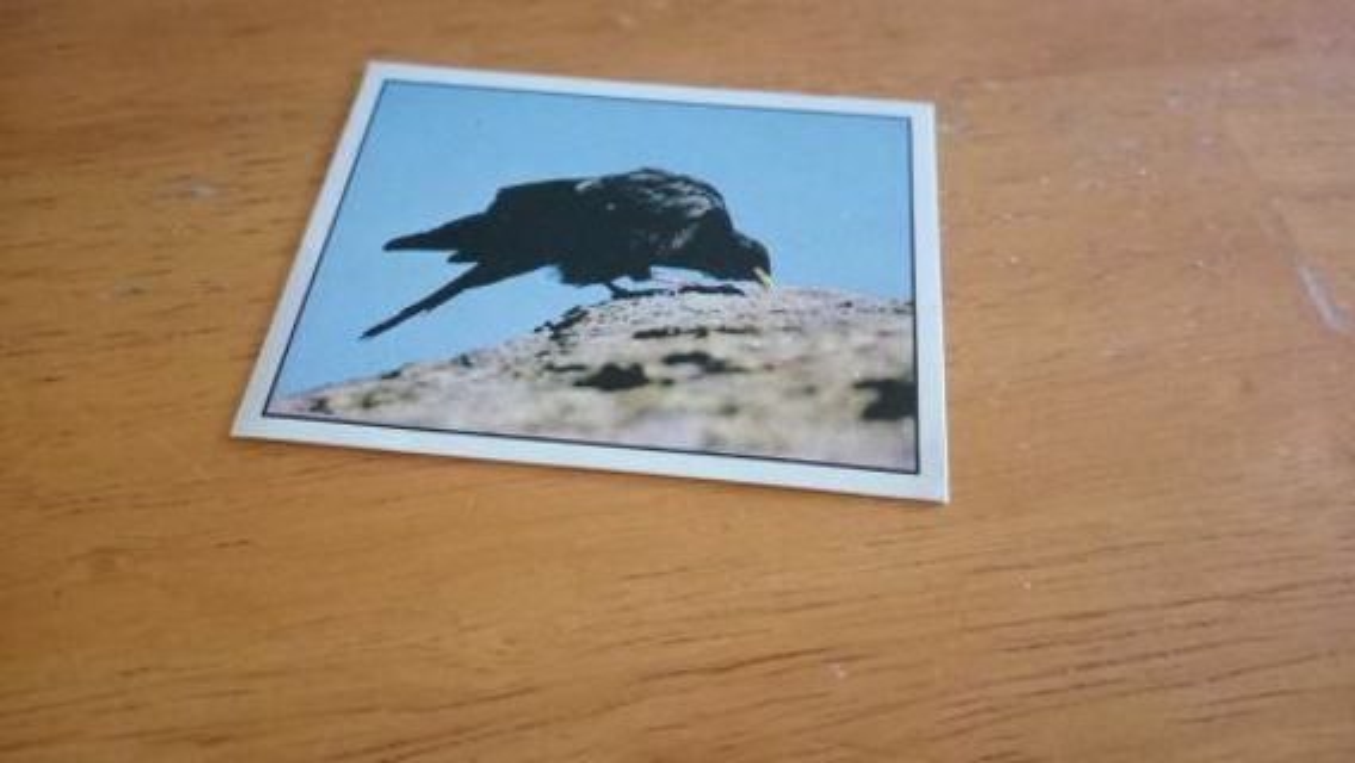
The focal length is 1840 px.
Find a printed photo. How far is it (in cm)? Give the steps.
Pixel: (619, 284)
Opposite edges: (294, 270), (938, 299)
Size in the image = √((938 − 294)² + (299 − 270)²) = 645 px
Physical size ≈ 7.0 cm
Depth = focal length × physical size ÷ size in the image = 1840 × 7.0 ÷ 645 = 20.0 cm
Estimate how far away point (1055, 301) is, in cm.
19.9
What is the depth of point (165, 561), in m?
0.181
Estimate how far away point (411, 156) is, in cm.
21.2
